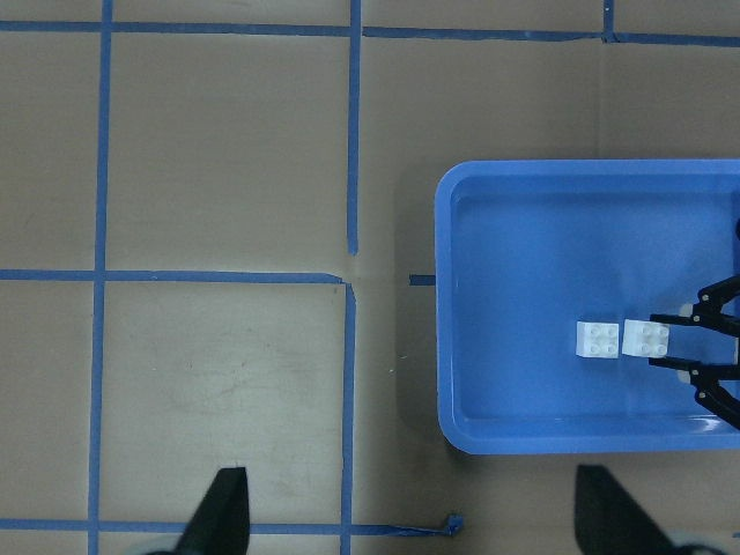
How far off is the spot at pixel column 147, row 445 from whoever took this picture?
approx. 52.0 centimetres
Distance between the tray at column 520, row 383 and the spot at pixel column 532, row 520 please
approx. 13.4 centimetres
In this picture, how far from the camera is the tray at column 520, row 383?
approx. 51.4 centimetres
